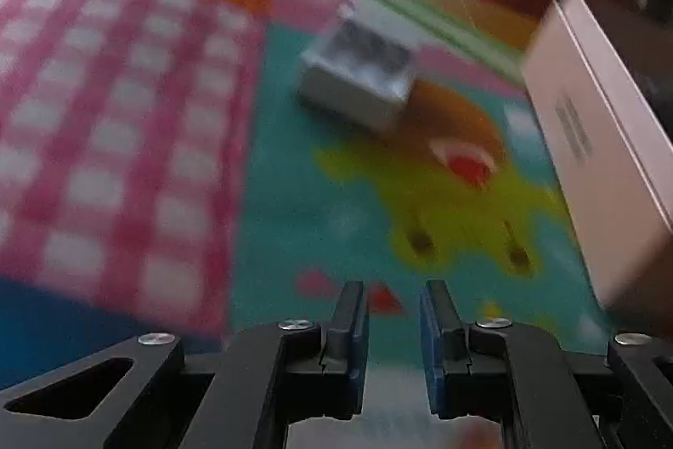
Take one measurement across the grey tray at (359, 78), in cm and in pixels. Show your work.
True span ≈ 5.2 cm
Edge pixels: (307, 50), (409, 95)
Span in pixels = √((409 − 307)² + (95 − 50)²) = 111 px
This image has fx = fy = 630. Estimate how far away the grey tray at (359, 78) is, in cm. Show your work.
Depth = focal length × true span ÷ span in pixels = 630 × 5.2 ÷ 111 = 29.5 cm
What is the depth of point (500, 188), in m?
0.29
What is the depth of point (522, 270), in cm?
25.3
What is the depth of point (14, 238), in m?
0.16
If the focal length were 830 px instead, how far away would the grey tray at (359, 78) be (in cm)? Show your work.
Depth = focal length × true span ÷ span in pixels = 830 × 5.2 ÷ 111 = 38.9 cm
